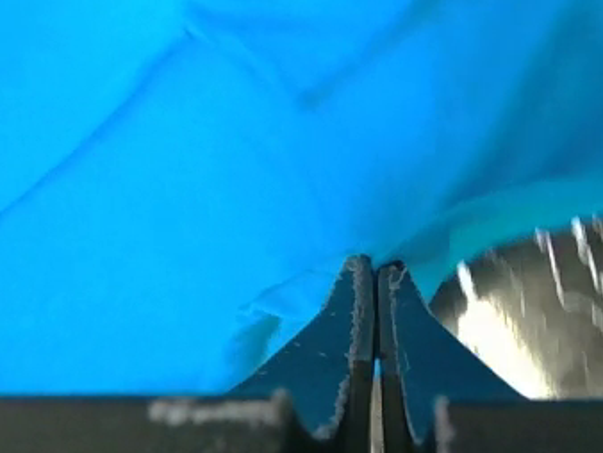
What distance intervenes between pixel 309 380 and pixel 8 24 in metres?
0.407

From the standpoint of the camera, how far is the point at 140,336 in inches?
16.19

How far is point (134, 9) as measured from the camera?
0.375m

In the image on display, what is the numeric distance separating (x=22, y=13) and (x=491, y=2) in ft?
0.920

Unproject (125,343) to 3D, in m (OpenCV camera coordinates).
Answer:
(-0.099, 0.066, 0.418)

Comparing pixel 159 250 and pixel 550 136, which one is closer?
pixel 550 136

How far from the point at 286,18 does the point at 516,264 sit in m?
0.158

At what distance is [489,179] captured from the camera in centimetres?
29.4

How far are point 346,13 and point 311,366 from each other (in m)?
0.254

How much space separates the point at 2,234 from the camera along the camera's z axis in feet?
1.506

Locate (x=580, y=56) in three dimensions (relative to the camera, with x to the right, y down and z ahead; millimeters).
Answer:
(112, -68, 267)

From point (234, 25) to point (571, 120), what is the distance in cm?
17.1

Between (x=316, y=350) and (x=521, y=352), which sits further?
(x=521, y=352)

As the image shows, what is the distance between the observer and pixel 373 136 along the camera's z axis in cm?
31.9

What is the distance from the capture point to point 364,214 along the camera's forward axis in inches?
12.90

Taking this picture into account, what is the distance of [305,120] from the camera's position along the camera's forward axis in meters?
0.336

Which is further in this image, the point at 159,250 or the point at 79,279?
the point at 79,279

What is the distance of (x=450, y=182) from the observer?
11.90 inches

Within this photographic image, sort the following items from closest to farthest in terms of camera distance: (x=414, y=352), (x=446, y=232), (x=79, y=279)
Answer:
(x=414, y=352), (x=446, y=232), (x=79, y=279)

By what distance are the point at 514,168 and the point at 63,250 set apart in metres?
0.275

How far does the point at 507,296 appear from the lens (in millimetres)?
300

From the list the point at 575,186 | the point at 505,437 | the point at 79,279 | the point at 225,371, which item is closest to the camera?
the point at 505,437

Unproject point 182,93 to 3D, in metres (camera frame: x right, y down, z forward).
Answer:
(-0.061, -0.070, 0.371)
